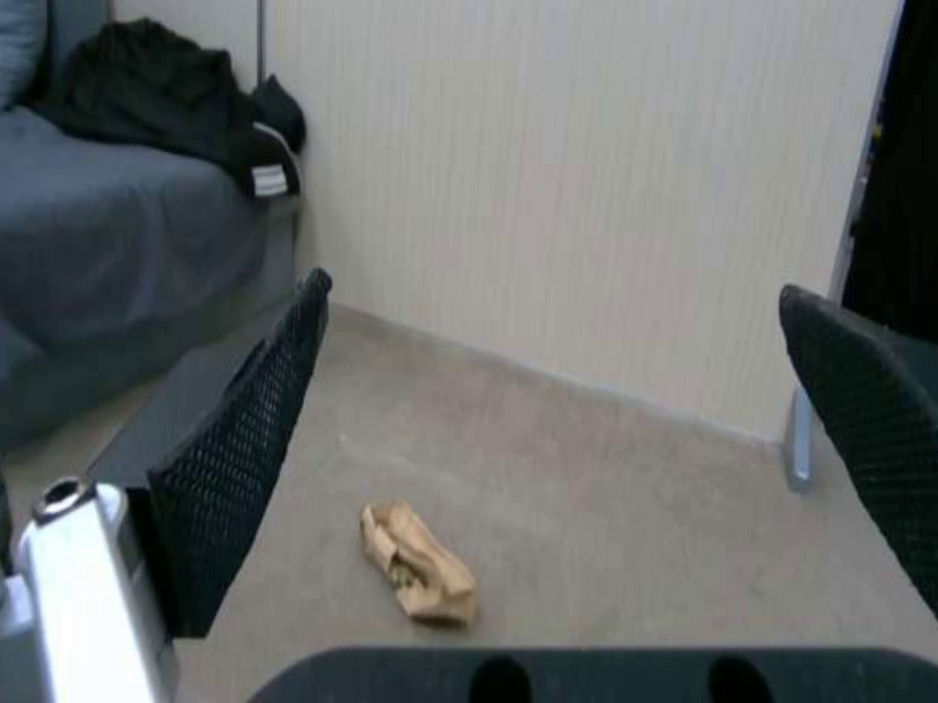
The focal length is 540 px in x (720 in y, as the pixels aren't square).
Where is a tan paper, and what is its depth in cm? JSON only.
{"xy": [435, 587], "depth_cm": 63.8}
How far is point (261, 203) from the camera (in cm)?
112.0
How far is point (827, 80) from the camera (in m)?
1.000
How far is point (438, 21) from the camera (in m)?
1.137
